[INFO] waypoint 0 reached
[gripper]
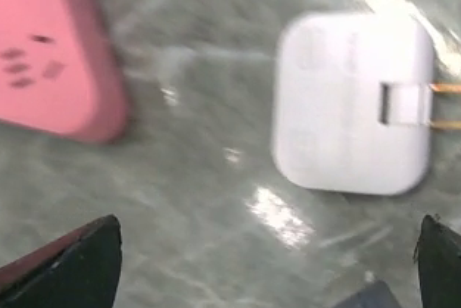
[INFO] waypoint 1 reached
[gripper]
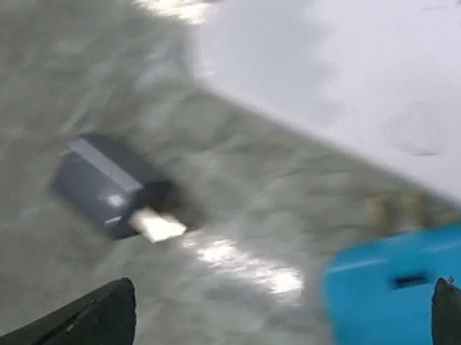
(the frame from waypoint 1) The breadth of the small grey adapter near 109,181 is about 32mm.
